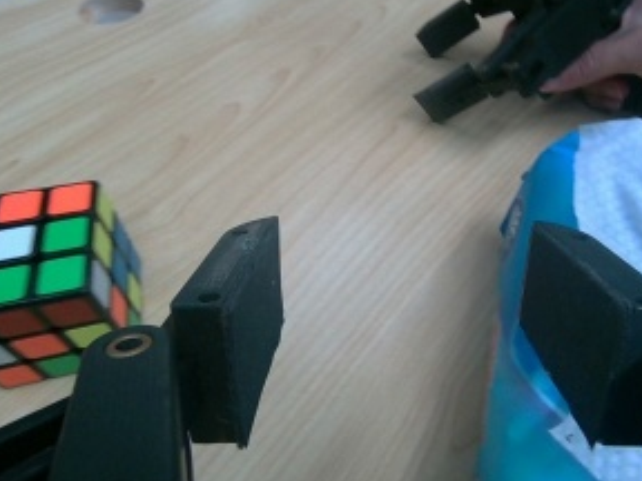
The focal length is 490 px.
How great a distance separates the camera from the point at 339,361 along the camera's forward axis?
0.212 m

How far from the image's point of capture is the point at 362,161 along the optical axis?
286 mm

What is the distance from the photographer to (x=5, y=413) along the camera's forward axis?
205 millimetres

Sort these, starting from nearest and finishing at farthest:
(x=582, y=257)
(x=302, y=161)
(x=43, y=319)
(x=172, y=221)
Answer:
1. (x=582, y=257)
2. (x=43, y=319)
3. (x=172, y=221)
4. (x=302, y=161)

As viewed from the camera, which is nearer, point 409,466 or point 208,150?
point 409,466

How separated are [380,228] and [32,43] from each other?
0.984 feet

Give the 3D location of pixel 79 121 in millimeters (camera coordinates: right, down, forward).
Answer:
(-150, -75, 315)

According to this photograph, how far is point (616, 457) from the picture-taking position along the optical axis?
125 millimetres

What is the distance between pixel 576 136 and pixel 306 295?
0.139 m

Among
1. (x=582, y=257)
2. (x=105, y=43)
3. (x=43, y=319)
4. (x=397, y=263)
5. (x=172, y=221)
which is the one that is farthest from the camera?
(x=105, y=43)

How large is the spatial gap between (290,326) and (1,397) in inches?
4.78

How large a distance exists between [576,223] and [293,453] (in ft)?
0.453

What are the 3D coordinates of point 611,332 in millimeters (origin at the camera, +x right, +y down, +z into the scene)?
(44, 14, 70)

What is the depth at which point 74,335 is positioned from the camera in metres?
0.190

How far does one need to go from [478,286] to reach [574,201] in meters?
0.072

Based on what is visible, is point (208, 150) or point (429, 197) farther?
point (208, 150)

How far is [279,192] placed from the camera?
27.3 centimetres

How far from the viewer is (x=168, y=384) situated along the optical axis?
62 millimetres

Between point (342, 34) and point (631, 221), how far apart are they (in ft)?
0.901

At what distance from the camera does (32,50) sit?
0.363m

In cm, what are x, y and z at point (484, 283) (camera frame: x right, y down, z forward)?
(8.1, 2.1, 23.3)

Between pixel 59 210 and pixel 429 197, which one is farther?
pixel 429 197

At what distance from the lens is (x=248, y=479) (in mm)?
185
